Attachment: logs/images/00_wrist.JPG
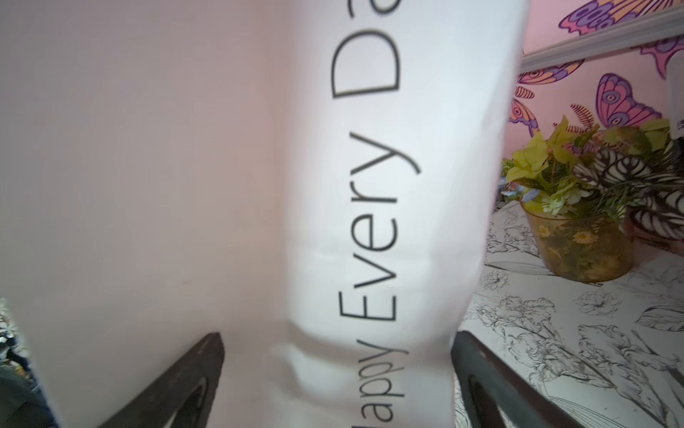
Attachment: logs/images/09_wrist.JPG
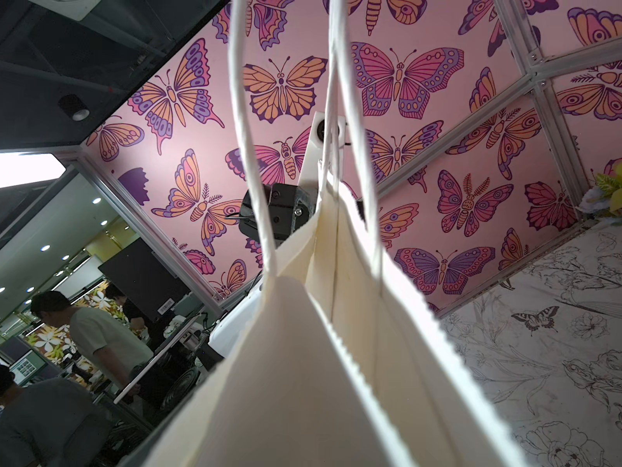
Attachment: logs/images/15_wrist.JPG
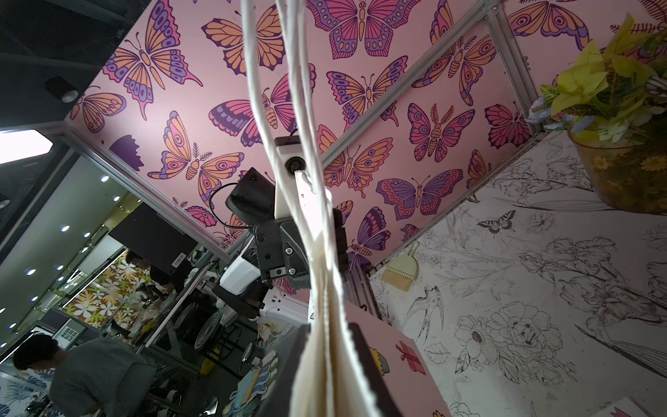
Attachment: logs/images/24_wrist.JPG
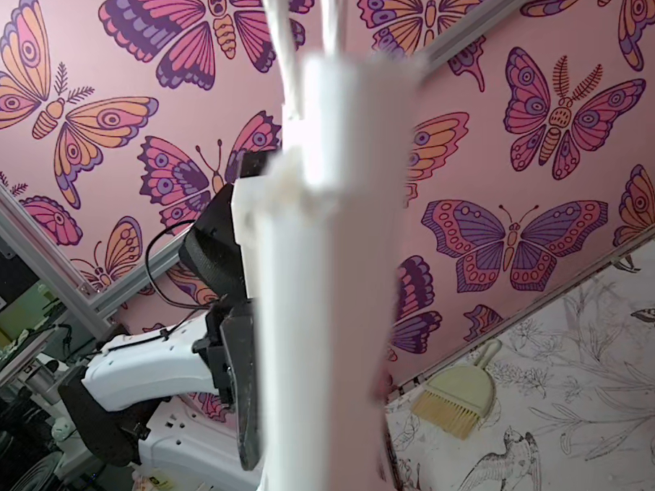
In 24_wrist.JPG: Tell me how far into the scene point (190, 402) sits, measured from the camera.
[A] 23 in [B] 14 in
A
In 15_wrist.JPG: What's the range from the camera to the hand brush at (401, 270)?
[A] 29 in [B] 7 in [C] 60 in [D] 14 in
A
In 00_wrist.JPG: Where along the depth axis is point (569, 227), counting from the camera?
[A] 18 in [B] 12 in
A
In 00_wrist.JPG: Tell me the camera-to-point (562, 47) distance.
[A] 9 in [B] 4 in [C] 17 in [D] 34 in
C
